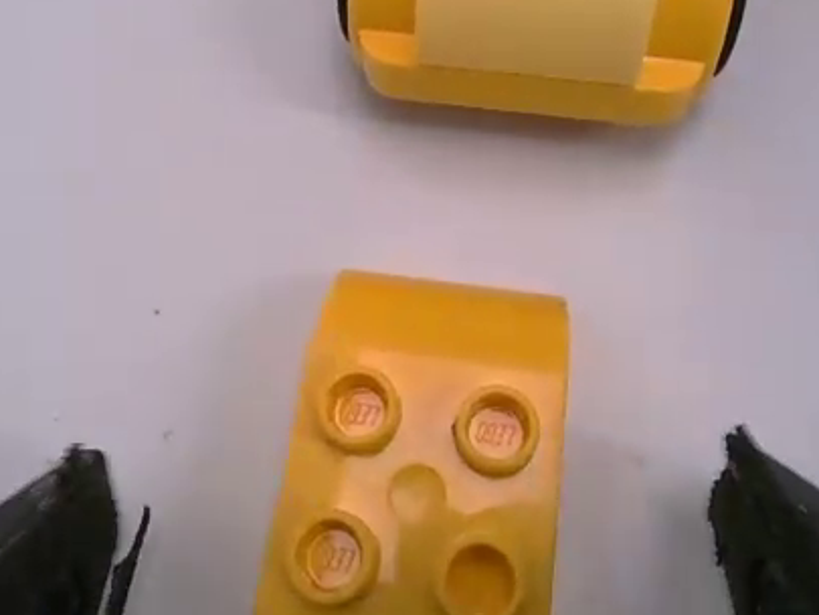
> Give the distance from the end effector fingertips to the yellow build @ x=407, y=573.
Around 1.3 cm, I'd say.
